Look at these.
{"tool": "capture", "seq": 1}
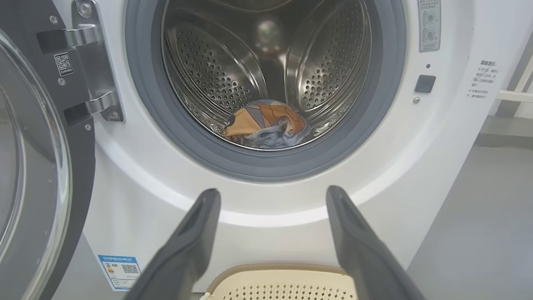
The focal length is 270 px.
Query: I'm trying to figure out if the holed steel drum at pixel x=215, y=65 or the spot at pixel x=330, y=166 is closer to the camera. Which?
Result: spot at pixel x=330, y=166
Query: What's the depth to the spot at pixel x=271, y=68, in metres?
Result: 0.631
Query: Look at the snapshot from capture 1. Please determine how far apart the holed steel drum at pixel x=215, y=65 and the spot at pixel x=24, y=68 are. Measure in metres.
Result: 0.454
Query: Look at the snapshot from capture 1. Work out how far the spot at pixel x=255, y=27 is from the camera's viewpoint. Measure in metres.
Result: 0.587
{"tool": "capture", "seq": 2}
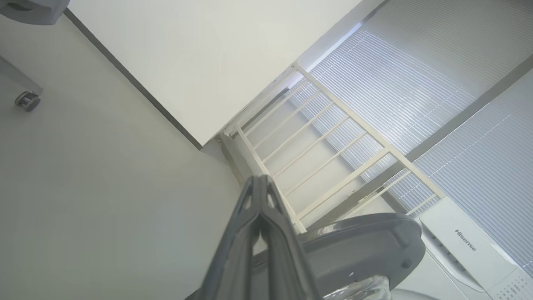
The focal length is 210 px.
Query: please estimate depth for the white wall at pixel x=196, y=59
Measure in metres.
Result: 1.275
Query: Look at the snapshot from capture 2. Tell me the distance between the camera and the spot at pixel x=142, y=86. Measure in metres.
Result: 1.328
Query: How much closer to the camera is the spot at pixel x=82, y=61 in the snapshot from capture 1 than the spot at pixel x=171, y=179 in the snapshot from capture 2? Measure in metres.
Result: 0.726
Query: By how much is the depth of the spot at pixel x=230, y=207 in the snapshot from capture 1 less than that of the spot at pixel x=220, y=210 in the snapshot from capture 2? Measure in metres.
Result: 0.713
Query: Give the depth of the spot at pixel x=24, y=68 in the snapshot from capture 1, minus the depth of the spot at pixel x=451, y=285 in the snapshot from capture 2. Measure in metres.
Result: -0.257
